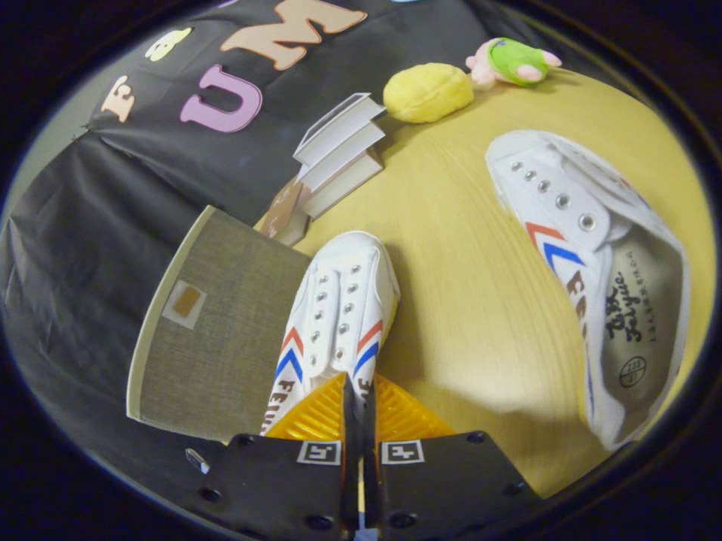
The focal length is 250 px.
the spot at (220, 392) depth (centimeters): 16.9
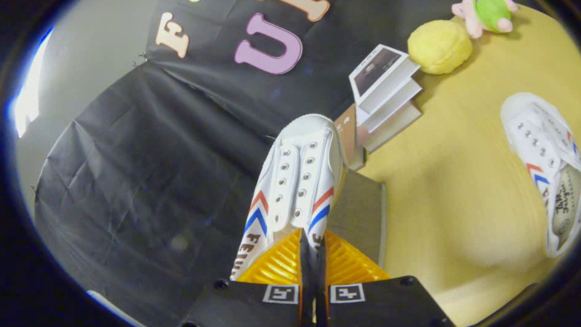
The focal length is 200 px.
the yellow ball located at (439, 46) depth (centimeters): 25.3
